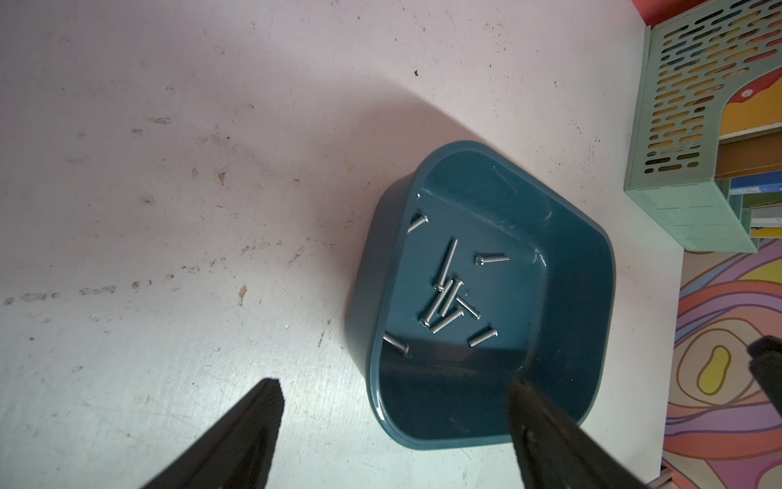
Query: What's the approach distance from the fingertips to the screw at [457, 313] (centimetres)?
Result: 12.1 cm
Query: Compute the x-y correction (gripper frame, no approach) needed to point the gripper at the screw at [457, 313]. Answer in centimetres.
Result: right by 5.7 cm and down by 7.0 cm
